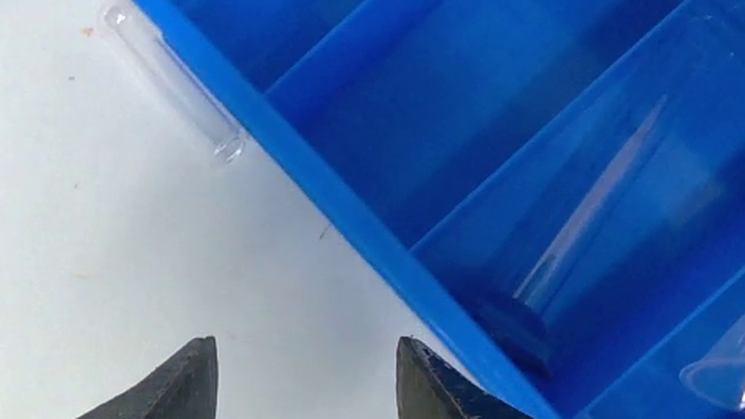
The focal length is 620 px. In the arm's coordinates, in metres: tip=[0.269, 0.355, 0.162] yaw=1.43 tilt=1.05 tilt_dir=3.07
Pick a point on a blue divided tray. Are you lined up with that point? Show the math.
Blue divided tray: at (541, 100)
Spot straight below the gripper: (347, 366)
Error right in the image ≈ 0.091 m
Error up in the image ≈ 0.119 m
Image right, in the arm's axes = (cos(yaw), sin(yaw)) = (cos(1.43), sin(1.43)) = (0.140, 0.990)
Image up, in the arm's axes = (-sin(yaw), cos(yaw)) = (-0.990, 0.140)
Move = error right · image right + error up · image up = 0.091 · (0.140, 0.990) + 0.119 · (-0.990, 0.140) = (-0.105, 0.107) m
Target = tip + move = (0.269, 0.355) + (-0.105, 0.107) = (0.164, 0.462) m
Length of the move = √((-0.105)² + 0.107²) = 0.150 m
Lined up (within 0.02 m)? 0.150 ≥ 0.02, so no
